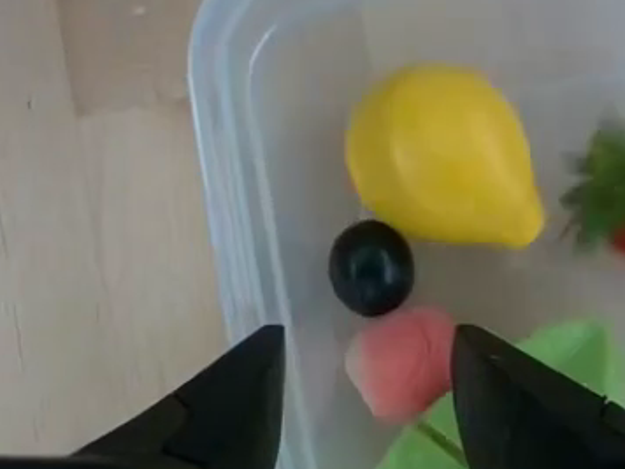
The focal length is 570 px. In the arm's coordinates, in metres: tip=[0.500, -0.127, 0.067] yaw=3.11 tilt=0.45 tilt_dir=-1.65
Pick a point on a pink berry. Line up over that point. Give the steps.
Pink berry: pixel (399, 364)
Going straight down, the gripper lands at: (339, 338)
Offset right in the picture ≈ 0.012 m
Offset up in the picture ≈ -0.005 m
Picture right, in the arm's axes = (cos(yaw), sin(yaw)) = (cos(3.11), sin(3.11)) = (-1.000, 0.032)
Picture up, in the arm's axes = (-sin(yaw), cos(yaw)) = (-0.032, -1.000)
Move = offset right * picture right + offset up * picture up = 0.012 * (-1.000, 0.032) + (-0.005) * (-0.032, -1.000) = (-0.012, 0.005) m
New position = tip + move = (0.500, -0.127) + (-0.012, 0.005) = (0.488, -0.122) m
Distance to move = sqrt((-0.012)^2 + 0.005^2) = 0.013 m
Lined up before moving (within 0.02 m)? 0.013 < 0.02, so yes
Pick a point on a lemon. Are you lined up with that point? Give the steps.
Lemon: pixel (441, 157)
Going straight down, the gripper lands at: (339, 338)
Offset right in the picture ≈ 0.022 m
Offset up in the picture ≈ 0.045 m
Picture right, in the arm's axes = (cos(yaw), sin(yaw)) = (cos(3.11), sin(3.11)) = (-1.000, 0.032)
Picture up, in the arm's axes = (-sin(yaw), cos(yaw)) = (-0.032, -1.000)
Move = offset right * picture right + offset up * picture up = 0.022 * (-1.000, 0.032) + 0.045 * (-0.032, -1.000) = (-0.023, -0.044) m
New position = tip + move = (0.500, -0.127) + (-0.023, -0.044) = (0.477, -0.171) m
Distance to move = sqrt((-0.023)^2 + (-0.044)^2) = 0.050 m
Lined up (within 0.02 m)? 0.050 >= 0.02, so no
